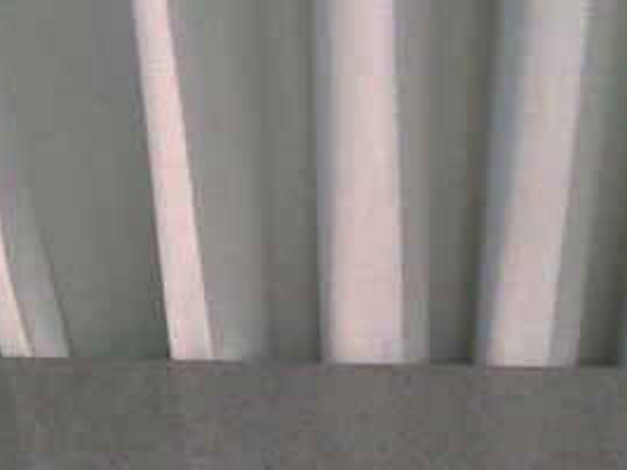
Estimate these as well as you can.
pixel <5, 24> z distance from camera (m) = 0.593
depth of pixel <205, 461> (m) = 0.561
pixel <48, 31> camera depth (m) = 0.610
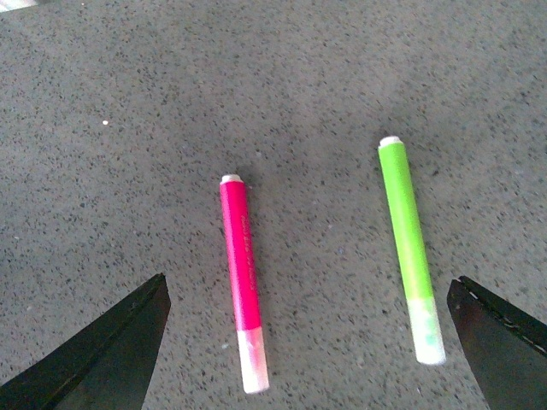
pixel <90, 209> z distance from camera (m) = 0.244
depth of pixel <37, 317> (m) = 0.236
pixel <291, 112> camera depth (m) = 0.231
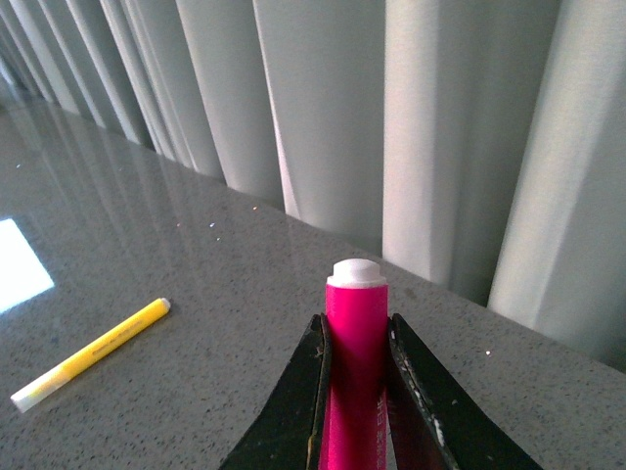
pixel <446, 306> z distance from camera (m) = 0.356
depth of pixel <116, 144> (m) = 0.777
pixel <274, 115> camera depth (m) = 0.402
